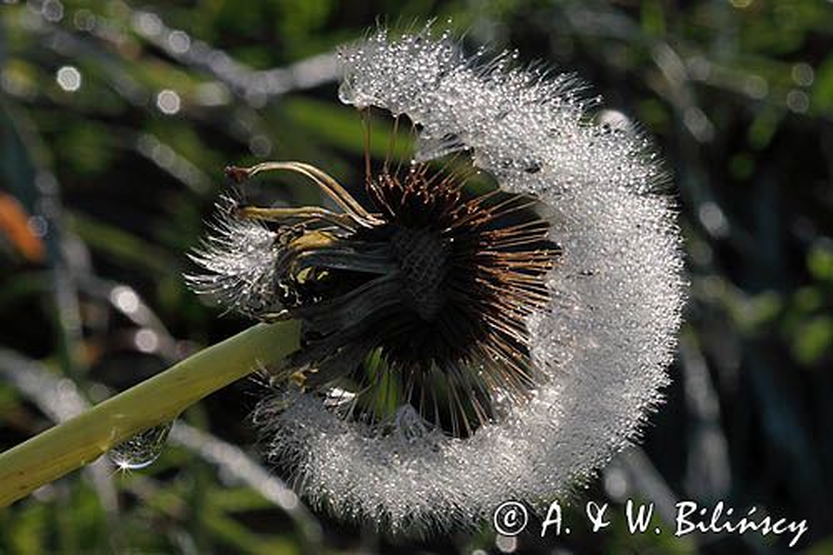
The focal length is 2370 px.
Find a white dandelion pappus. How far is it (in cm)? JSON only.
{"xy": [567, 335], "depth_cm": 18.6}
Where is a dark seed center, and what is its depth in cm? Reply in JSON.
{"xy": [422, 269], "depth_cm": 18.8}
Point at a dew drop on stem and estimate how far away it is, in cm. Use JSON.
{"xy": [140, 449], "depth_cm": 18.6}
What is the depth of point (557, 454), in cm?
18.4
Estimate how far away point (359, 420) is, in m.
0.191
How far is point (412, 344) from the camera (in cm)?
18.9
